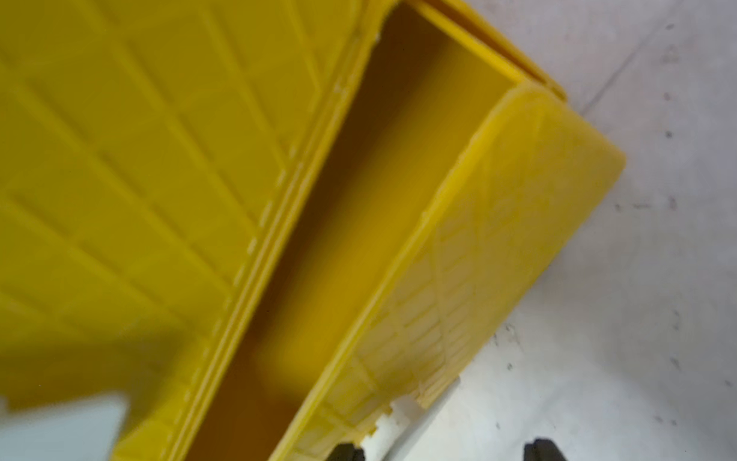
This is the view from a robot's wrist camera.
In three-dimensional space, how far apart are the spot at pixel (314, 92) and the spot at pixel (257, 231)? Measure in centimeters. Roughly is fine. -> 3 centimeters
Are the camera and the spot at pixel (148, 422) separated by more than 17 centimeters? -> nope
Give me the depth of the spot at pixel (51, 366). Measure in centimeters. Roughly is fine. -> 7 centimeters
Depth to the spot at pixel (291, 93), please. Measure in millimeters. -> 64 millimeters
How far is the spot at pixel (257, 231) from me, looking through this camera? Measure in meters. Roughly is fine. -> 0.08 meters
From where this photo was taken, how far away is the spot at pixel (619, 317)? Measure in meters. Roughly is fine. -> 0.10 meters
